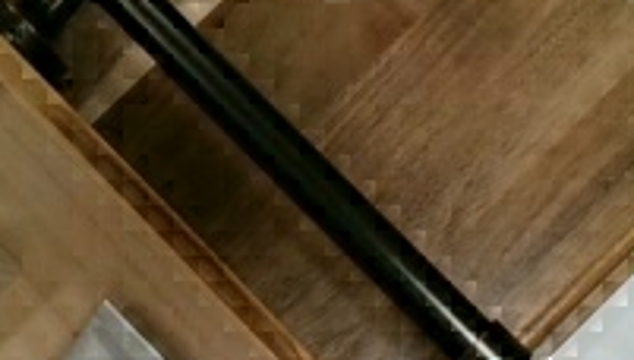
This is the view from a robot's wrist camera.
Nearer to camera: the brown cutting board located at x=581, y=90, or pixel x=351, y=219?
pixel x=351, y=219
please estimate depth for pixel x=61, y=64
Measure in inches.
15.3 in
How far does pixel x=449, y=159 lie from the point of view of this shot, in inches?
17.6 in
Tell which is farther away: pixel x=326, y=222 or pixel x=367, y=99.
pixel x=367, y=99
How far away from the viewer does pixel x=607, y=358 sit, in inches?
17.1 in
Distance of pixel x=61, y=64 relative to the brown cutting board located at x=581, y=90, in inches?
9.1 in
Kindly provide the distance between pixel x=326, y=222 and pixel x=607, y=358. Measure in inches.
6.0 in
For this image, determine the depth of pixel x=203, y=26. Measure in inches.
18.2 in
